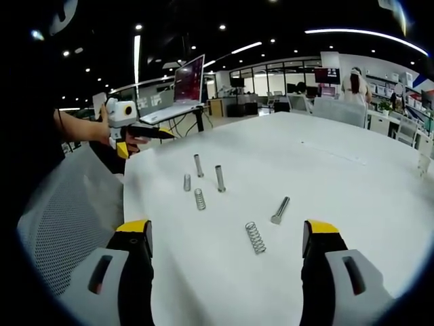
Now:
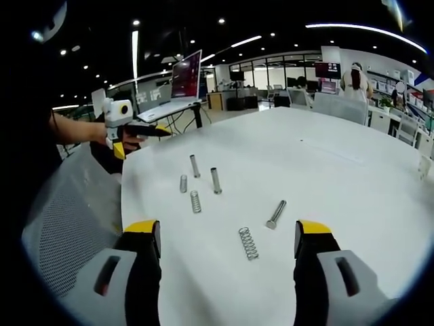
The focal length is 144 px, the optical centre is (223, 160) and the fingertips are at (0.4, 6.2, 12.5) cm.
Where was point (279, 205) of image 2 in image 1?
[283, 202]
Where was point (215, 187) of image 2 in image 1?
[219, 185]
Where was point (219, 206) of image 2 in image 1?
[223, 204]
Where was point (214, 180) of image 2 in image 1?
[218, 178]
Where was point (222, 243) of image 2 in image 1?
[228, 238]
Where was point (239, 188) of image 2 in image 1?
[241, 187]
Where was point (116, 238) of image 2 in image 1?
[111, 237]
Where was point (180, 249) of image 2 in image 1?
[183, 246]
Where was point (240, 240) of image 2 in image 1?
[246, 234]
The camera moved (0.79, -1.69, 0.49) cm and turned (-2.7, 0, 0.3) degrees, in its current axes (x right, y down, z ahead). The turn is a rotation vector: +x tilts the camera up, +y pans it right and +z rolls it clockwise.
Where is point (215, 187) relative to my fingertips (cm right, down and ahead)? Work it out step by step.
Match in image 1: (219, 185)
Lens distortion: small
Corrected for the turn = (219, 185) rotated by (2.7, 0, -0.3) degrees = (219, 178)
Parallax in y = 178 - 187 = -9 px, too small to triangulate
Depth by eye: about 28.3 cm
Right of the camera = (x - centre x) * depth / focal length = (215 - 223) * 28.3 / 144 = -1.6 cm
Down from the camera = (y - centre y) * depth / focal length = (187 - 160) * 28.3 / 144 = 5.3 cm
Offset = (right, down, depth) - fingertips = (-1.6, 5.3, 28.3) - (0.4, 6.2, 12.5) = (-2.0, -0.9, 15.8) cm
Between the fingers? no
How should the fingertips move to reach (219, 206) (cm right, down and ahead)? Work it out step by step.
Match in image 1: (223, 204)
Lens distortion: small
Corrected for the turn = (223, 204) rotated by (2.7, 0, -0.3) degrees = (223, 197)
Parallax in y = 197 - 206 = -9 px, too small to triangulate
Depth by eye: about 25.5 cm
Right of the camera: about -0.7 cm
Down from the camera: about 8.5 cm
Offset = (right, down, depth) - fingertips = (-0.7, 8.5, 25.5) - (0.4, 6.2, 12.5) = (-1.1, 2.3, 13.0) cm
Between the fingers? no
